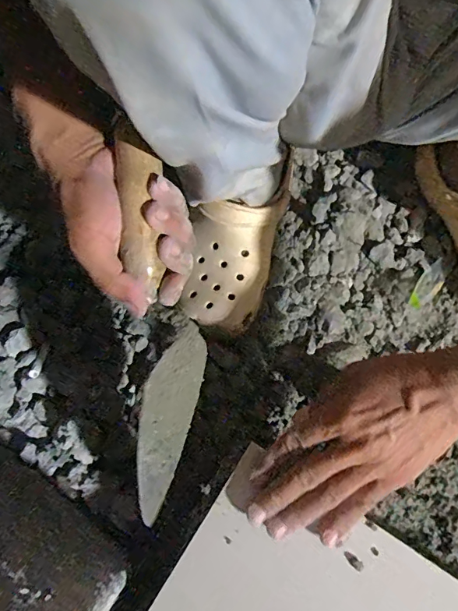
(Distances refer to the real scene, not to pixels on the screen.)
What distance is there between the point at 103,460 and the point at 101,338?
0.410ft

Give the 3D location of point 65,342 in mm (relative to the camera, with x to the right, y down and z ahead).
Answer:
(-176, 40, 470)

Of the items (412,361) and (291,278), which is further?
(291,278)

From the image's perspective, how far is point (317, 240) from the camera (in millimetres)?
492

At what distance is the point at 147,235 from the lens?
31.9 cm

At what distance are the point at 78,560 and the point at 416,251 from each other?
0.454m

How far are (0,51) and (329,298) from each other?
1.541ft

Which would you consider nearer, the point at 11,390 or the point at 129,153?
the point at 129,153

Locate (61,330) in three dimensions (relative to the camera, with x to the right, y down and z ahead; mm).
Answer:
(-181, 27, 472)

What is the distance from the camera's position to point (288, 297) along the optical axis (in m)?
0.484

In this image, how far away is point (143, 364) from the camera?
18.31 inches

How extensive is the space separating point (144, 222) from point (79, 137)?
7.8cm

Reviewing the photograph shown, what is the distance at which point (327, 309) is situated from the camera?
47.7cm

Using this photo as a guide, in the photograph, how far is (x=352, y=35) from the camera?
234 millimetres

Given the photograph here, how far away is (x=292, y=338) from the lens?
1.543 ft

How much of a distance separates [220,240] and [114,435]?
0.728 ft

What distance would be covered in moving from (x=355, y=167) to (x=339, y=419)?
1.074ft

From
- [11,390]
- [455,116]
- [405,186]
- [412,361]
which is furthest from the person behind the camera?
[405,186]

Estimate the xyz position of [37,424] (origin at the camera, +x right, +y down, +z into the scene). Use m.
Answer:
(-0.197, 0.122, 0.450)

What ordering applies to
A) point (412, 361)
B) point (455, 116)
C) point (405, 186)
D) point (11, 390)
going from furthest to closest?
1. point (405, 186)
2. point (11, 390)
3. point (455, 116)
4. point (412, 361)

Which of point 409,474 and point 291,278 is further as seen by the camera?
point 291,278

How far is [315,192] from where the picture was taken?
1.693 ft

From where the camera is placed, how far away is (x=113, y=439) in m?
0.435
